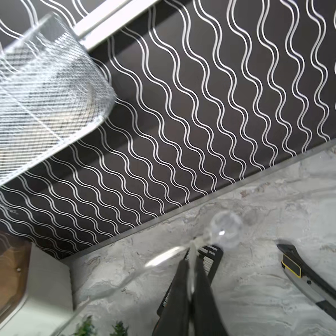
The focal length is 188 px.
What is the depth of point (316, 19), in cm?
32.2
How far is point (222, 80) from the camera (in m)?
0.37
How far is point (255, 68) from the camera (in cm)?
36.0
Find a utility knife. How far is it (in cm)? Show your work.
Pixel: (309, 276)
Opposite edges: (317, 305), (333, 287)
Apparent span = √((333 - 317)² + (305 - 287)²) = 24 px
Physical span ≈ 3.2 cm
Depth = focal length · physical span / apparent span = 188 · 3.2 / 24 = 25.1 cm
